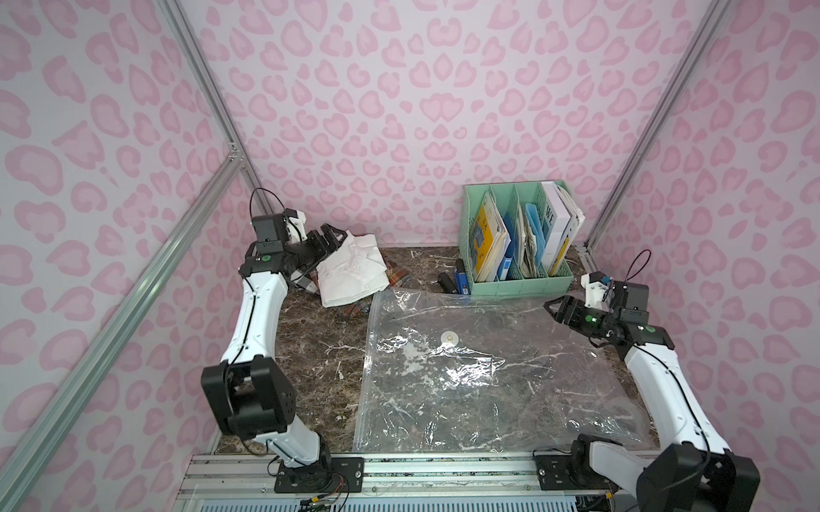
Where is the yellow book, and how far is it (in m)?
(490, 238), 0.966 m
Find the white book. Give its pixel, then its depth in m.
(563, 219), 0.946 m
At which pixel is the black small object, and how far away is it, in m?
(445, 282), 1.095 m
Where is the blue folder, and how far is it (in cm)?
(511, 224), 105.7 cm
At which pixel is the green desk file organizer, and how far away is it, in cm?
(511, 235), 90.3 cm
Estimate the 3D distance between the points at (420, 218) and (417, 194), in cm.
10.6
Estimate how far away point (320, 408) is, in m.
0.85
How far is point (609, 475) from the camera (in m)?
0.58
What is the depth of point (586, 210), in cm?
115.6
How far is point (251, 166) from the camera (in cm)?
99.4
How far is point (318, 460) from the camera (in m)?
0.64
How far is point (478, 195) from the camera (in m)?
1.06
